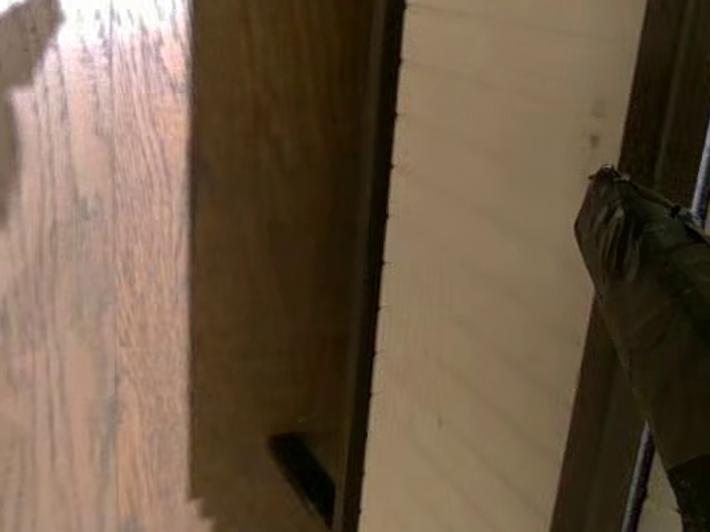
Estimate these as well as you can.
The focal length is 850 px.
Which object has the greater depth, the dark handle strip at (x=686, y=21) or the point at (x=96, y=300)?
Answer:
point at (x=96, y=300)
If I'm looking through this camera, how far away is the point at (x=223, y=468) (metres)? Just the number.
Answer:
0.510
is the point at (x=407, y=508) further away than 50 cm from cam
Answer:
no
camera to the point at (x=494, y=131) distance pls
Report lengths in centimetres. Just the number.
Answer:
27.7
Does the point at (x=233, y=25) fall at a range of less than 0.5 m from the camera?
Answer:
yes
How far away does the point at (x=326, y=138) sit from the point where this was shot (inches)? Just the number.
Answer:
18.0
